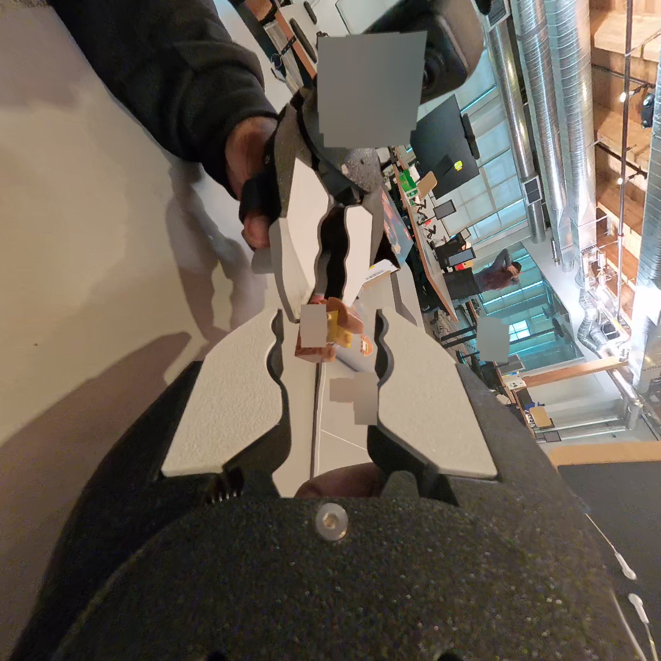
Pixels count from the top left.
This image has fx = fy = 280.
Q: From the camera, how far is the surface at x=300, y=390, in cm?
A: Around 26.6cm
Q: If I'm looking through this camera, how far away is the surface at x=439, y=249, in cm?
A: Around 370.7cm
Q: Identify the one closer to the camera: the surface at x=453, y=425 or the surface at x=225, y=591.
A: The surface at x=225, y=591
